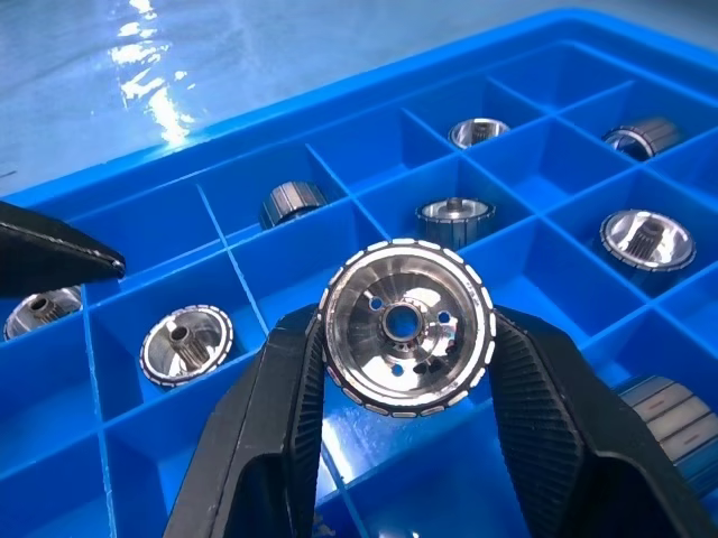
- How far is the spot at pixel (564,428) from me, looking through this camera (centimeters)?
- Around 6.2 cm.
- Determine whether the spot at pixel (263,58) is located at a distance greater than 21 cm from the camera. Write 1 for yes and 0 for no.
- 1
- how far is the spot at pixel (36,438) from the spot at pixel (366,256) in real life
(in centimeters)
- Around 14.7 cm.
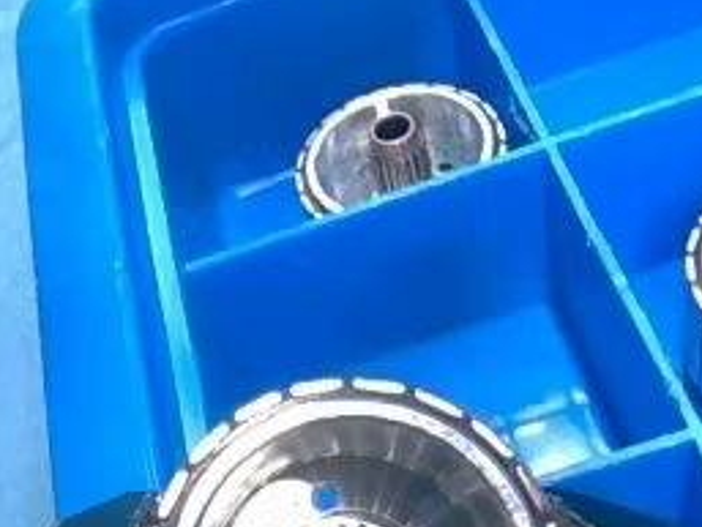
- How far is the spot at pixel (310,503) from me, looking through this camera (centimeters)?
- Around 9.6 cm.
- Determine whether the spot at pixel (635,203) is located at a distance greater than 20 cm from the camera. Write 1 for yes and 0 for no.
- 0
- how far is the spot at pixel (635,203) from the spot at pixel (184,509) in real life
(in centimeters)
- Around 9.5 cm.
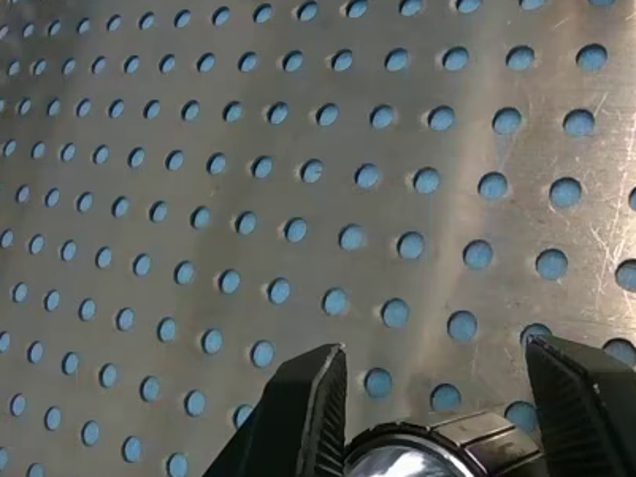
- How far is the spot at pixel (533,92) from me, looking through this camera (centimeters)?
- Around 14.9 cm.
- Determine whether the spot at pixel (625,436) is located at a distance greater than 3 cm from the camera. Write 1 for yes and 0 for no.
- 1
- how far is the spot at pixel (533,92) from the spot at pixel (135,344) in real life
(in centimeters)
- Around 13.4 cm.
